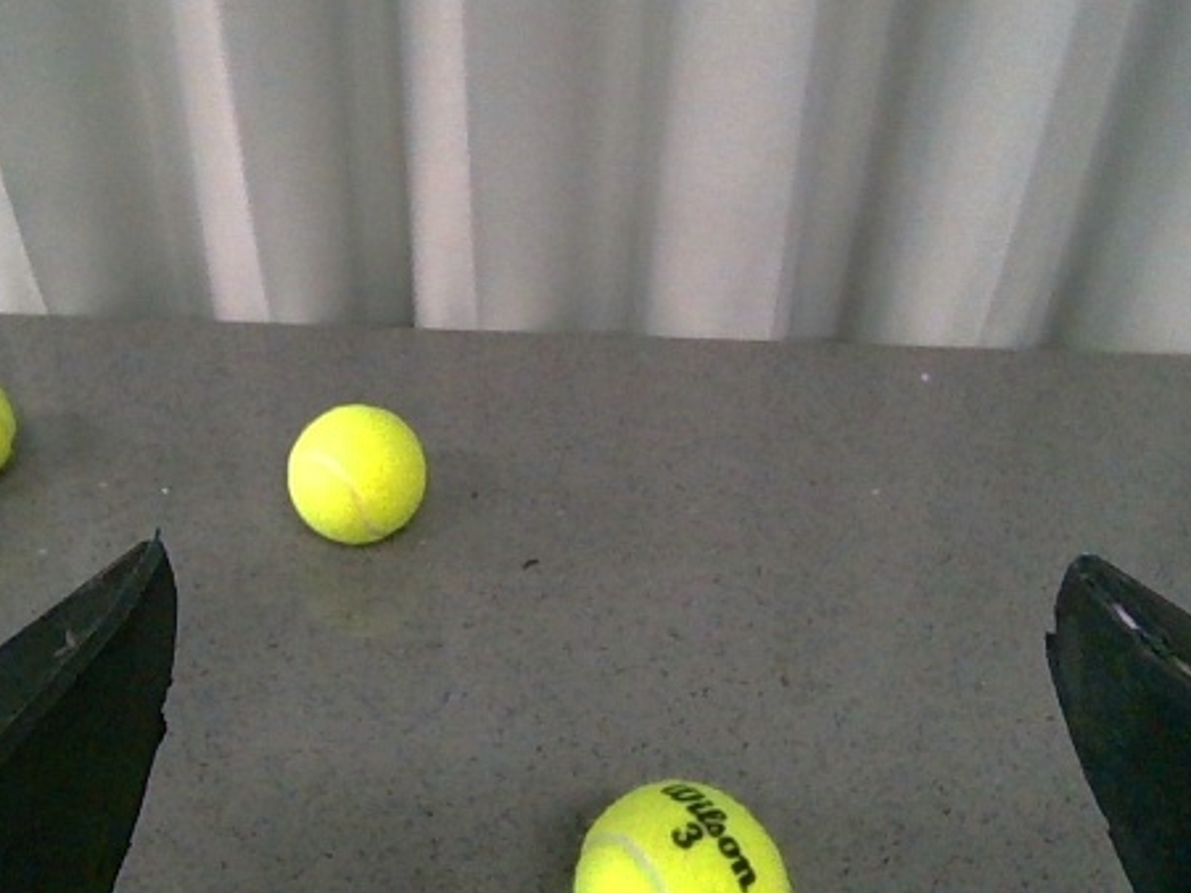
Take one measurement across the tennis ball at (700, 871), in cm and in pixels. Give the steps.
Actual size ≈ 6.5 cm
Edges: (577, 871), (785, 871)
Size in the image = 785 − 577 = 208 px
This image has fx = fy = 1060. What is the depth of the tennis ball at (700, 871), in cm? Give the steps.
Distance = focal length × actual size / size in the image = 1060 × 6.5 / 208 = 33.1 cm
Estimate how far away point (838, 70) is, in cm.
64.9
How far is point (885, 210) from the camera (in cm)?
70.8
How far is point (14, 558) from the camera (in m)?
0.523
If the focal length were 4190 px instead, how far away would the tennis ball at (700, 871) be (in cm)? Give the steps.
Distance = focal length × actual size / size in the image = 4190 × 6.5 / 208 = 130.9 cm
